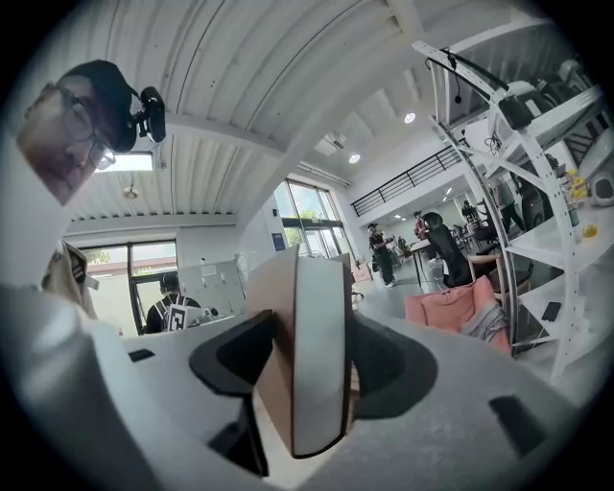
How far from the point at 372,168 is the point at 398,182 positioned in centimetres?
143.3

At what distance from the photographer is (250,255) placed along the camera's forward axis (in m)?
2.734

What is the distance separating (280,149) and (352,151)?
18.598 ft

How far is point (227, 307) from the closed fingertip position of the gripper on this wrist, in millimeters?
2377

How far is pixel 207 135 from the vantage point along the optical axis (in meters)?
1.024

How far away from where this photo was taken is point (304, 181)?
5.730m

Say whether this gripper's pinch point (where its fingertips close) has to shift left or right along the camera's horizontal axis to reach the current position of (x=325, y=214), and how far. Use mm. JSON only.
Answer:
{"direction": "right", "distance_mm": 735}

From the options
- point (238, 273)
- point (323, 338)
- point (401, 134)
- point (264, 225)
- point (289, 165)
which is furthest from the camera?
point (401, 134)

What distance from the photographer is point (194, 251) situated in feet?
7.264

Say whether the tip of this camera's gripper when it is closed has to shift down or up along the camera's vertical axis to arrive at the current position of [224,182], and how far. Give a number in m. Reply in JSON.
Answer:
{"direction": "up", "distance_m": 0.940}

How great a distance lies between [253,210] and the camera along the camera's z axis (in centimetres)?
254.9

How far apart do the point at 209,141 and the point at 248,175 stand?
0.799 meters

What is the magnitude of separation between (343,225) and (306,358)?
655.4 centimetres

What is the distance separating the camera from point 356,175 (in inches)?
269.34

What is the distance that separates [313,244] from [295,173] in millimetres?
2783

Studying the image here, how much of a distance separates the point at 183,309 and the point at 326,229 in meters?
5.659

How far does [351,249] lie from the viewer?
243.01 inches

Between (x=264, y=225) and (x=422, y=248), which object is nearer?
(x=422, y=248)

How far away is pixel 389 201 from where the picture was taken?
19.501ft

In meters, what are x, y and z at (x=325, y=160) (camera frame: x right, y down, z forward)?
(0.757, -3.564, 5.886)

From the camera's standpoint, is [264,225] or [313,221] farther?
[313,221]

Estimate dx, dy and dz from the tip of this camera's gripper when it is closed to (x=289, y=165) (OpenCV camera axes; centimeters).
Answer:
(-24.5, -104.4, 164.8)

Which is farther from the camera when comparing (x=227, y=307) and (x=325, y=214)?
(x=325, y=214)

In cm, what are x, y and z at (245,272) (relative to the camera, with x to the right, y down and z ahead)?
(-108.6, 54.4, 232.9)

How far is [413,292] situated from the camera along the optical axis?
2320 mm

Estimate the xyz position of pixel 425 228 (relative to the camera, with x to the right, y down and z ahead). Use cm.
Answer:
(123.3, -13.1, 128.0)

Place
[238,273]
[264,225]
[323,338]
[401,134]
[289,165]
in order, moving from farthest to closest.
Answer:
[401,134], [264,225], [238,273], [289,165], [323,338]
